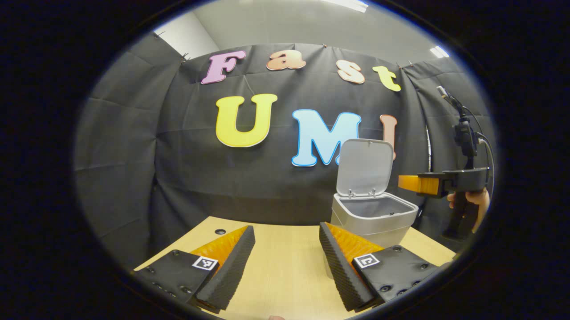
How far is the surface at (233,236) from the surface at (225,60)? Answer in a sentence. The straight-line distance between the surface at (233,236) and the surface at (225,60) is 40.9 inches.
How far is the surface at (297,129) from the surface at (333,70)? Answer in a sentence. The straight-line distance between the surface at (297,129) and the surface at (333,70) is 19.4 inches.
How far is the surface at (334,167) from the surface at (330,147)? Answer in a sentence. The straight-line distance between the surface at (334,167) and the surface at (330,147) is 4.6 inches.
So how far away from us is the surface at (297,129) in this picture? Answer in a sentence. The camera's distance to the surface at (297,129) comes out to 26.8 inches.
